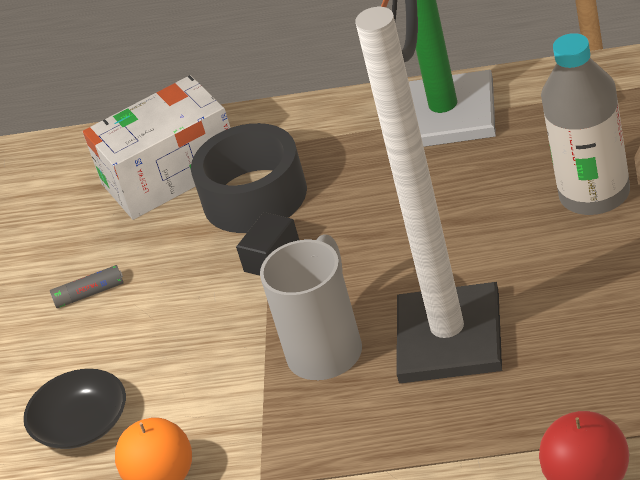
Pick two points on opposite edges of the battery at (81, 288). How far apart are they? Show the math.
Physical size: about 6.5 cm
Edge pixels: (53, 299), (121, 273)
Apparent size = sqrt((121 - 53)^2 + (299 - 273)^2) = 73 px
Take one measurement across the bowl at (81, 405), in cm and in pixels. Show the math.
Physical size: about 8.9 cm
Edge pixels: (26, 430), (123, 388)
Apparent size = sqrt((123 - 26)^2 + (430 - 388)^2) = 106 px
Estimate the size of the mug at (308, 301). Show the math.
Physical size: about 11.9 cm
Edge pixels: (294, 241), (328, 378)
Apparent size = sqrt((328 - 294)^2 + (378 - 241)^2) = 141 px
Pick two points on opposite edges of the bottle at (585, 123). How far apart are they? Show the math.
Physical size: about 6.2 cm
Edge pixels: (547, 130), (619, 118)
Apparent size = sqrt((619 - 547)^2 + (130 - 118)^2) = 73 px
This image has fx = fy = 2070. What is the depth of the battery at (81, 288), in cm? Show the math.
Distance = focal length * physical size / apparent size = 2070 * 6.5 / 73 = 184.3 cm
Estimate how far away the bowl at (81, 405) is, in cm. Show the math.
Distance = focal length * physical size / apparent size = 2070 * 8.9 / 106 = 173.8 cm
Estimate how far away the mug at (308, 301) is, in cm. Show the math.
Distance = focal length * physical size / apparent size = 2070 * 11.9 / 141 = 174.7 cm
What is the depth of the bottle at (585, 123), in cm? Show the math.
Distance = focal length * physical size / apparent size = 2070 * 6.2 / 73 = 175.8 cm
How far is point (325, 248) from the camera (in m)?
1.71
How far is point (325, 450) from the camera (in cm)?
167.3
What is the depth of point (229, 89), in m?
3.36
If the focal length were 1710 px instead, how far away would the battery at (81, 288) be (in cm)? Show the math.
Distance = focal length * physical size / apparent size = 1710 * 6.5 / 73 = 152.3 cm
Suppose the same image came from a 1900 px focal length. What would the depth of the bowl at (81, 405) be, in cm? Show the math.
Distance = focal length * physical size / apparent size = 1900 * 8.9 / 106 = 159.5 cm
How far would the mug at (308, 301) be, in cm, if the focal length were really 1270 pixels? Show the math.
Distance = focal length * physical size / apparent size = 1270 * 11.9 / 141 = 107.2 cm
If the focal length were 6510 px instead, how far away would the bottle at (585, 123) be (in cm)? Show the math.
Distance = focal length * physical size / apparent size = 6510 * 6.2 / 73 = 552.9 cm
